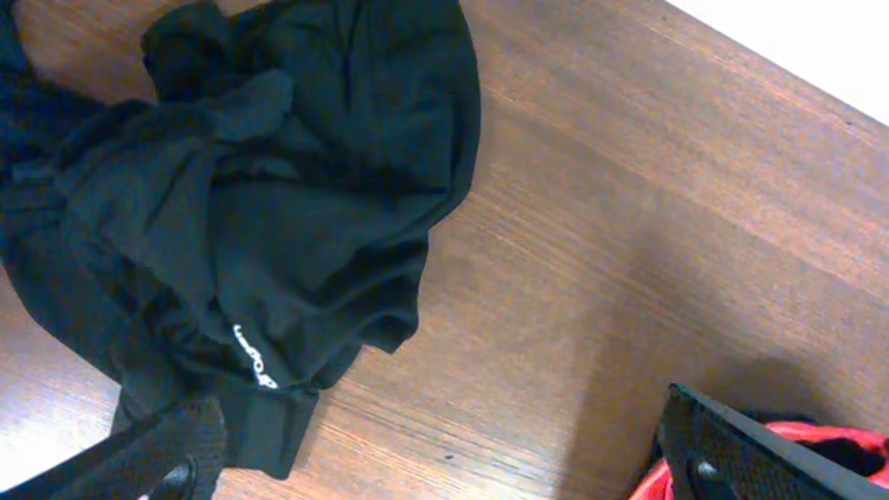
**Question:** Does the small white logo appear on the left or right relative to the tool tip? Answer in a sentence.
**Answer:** The answer is left.

